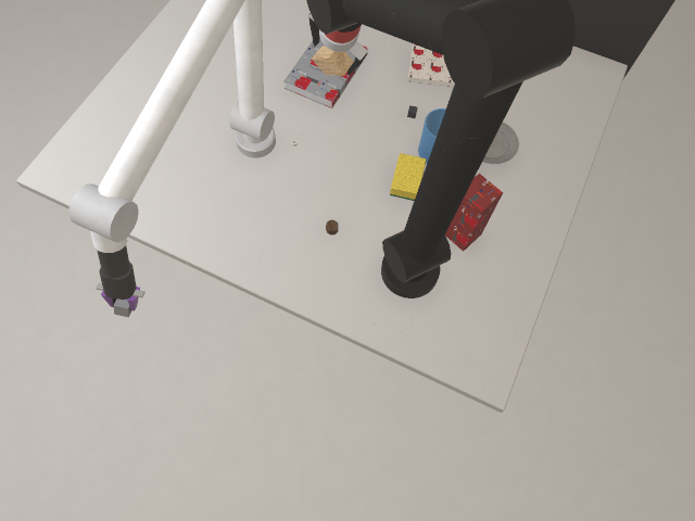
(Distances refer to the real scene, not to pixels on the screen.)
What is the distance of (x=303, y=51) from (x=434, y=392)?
121.5 cm

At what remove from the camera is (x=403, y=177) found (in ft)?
4.700

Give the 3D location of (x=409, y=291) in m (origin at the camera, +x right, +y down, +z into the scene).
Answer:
(0.140, 0.069, 1.311)

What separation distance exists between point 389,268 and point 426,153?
332 millimetres

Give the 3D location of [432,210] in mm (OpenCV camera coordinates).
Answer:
(146, -87, 1003)

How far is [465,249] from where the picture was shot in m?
1.391

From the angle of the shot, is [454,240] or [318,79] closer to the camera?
[454,240]

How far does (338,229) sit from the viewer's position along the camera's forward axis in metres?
1.402

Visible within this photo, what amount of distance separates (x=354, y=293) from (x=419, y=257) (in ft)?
0.697

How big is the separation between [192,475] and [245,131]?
1.175 metres

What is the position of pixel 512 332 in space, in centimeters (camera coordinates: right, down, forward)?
(37.0, 16.2, 131.4)

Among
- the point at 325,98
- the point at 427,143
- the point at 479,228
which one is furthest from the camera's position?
the point at 325,98

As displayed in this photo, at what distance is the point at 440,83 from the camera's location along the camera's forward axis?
5.239ft

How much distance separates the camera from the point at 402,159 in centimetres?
145.5

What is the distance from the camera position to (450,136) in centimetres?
81.6

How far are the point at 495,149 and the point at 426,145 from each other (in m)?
0.204

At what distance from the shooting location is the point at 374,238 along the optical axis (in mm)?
1403

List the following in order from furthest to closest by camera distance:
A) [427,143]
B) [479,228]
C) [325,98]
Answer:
[325,98]
[427,143]
[479,228]

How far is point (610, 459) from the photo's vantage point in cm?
198.6

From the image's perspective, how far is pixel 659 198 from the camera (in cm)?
242.8

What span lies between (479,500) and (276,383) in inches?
30.87

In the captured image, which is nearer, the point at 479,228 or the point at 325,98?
the point at 479,228
